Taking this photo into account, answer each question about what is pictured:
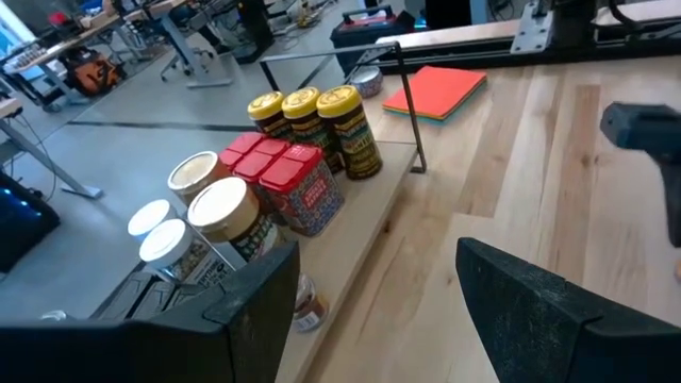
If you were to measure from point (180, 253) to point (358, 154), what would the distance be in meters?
0.212

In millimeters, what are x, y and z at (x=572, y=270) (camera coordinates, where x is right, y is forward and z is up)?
(212, 315, -70)

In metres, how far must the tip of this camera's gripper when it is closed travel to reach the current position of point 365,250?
0.252

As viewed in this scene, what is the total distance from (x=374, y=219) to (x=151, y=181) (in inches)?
103.91

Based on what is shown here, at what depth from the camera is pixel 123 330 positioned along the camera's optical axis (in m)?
0.035

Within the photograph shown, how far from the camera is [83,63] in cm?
446.4

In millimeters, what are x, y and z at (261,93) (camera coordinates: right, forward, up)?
(-724, 3053, 899)

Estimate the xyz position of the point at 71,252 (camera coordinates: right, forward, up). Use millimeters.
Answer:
(-1776, 2233, -382)

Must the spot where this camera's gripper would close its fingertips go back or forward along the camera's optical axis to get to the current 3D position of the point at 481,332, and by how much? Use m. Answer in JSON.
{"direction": "back", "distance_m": 0.019}

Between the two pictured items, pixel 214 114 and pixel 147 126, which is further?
pixel 147 126

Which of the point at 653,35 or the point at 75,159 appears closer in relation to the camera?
the point at 653,35

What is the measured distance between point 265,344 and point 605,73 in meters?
0.604

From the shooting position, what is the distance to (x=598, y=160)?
390mm

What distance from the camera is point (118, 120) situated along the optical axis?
381.6 centimetres

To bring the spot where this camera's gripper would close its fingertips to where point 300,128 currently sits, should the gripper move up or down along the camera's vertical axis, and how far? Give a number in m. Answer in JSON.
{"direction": "up", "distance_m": 0.097}

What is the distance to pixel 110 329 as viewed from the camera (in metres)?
0.035

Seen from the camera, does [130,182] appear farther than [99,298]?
Yes

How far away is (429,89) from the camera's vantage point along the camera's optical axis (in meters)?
0.579

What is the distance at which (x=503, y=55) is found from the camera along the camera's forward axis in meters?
0.571

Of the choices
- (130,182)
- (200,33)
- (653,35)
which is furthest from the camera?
(200,33)

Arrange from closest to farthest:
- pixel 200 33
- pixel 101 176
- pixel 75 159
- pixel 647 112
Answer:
pixel 647 112 < pixel 101 176 < pixel 75 159 < pixel 200 33

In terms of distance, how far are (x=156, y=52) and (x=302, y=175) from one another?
5.687 m

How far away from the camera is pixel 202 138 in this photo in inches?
110.12

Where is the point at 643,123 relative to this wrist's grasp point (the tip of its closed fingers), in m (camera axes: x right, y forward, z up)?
(0.174, 0.099, 0.062)

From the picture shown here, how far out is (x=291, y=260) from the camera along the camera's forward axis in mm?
93

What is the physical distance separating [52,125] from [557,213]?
19.216 feet

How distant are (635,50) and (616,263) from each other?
1.185 feet
